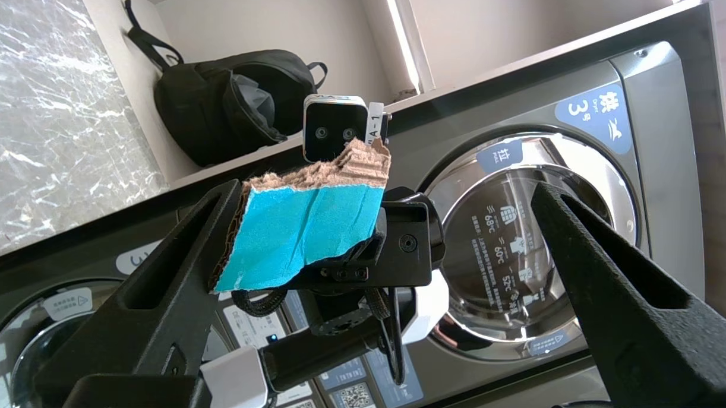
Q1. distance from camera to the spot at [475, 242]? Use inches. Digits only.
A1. 32.4

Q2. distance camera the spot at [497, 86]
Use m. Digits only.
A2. 0.779

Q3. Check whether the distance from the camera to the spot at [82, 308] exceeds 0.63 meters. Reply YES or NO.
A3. YES

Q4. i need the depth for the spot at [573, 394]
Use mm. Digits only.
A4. 916

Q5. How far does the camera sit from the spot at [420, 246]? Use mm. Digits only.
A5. 222

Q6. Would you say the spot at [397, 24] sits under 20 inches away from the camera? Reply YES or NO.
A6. NO

